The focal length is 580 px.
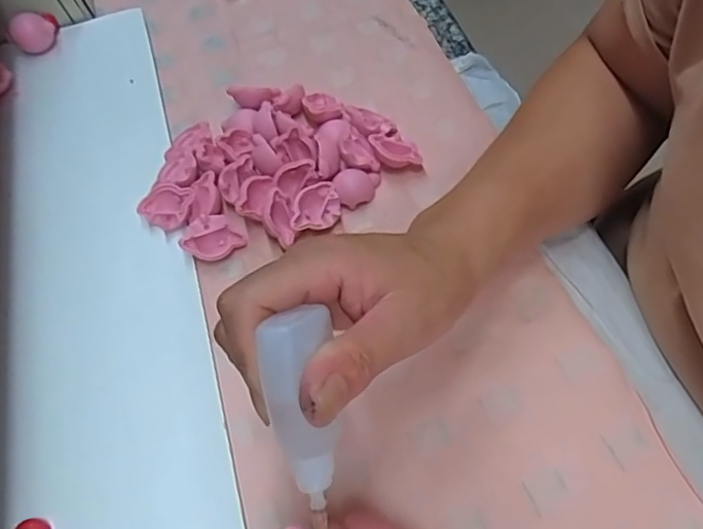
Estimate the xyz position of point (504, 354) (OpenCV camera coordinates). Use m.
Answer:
(0.085, 0.049, 0.320)

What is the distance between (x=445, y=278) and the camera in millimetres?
252

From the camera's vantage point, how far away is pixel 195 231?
0.375 m

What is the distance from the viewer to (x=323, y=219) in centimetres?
36.9

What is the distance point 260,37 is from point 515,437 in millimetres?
368

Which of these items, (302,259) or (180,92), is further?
(180,92)

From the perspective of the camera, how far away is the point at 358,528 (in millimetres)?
269

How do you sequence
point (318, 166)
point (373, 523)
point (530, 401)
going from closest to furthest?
point (373, 523) < point (530, 401) < point (318, 166)

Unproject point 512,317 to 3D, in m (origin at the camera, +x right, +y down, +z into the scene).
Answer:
(0.093, 0.030, 0.330)

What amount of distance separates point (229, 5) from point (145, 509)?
39.9cm

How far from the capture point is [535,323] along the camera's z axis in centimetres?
32.5

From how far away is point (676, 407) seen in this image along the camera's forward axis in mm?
297

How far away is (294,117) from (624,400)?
28.7cm

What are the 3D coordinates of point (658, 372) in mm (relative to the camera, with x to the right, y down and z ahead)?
(167, 58, 306)

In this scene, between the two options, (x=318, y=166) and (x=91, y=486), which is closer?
(x=318, y=166)

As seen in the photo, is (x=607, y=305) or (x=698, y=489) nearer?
(x=698, y=489)

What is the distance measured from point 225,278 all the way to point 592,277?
0.737 feet

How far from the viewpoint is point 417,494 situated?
0.295 m

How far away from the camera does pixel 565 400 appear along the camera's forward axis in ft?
0.990

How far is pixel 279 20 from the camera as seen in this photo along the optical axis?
48.5 centimetres

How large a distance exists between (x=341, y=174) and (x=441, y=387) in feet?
0.504

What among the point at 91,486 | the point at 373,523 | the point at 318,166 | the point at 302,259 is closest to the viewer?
the point at 302,259

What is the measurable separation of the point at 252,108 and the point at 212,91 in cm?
6.1
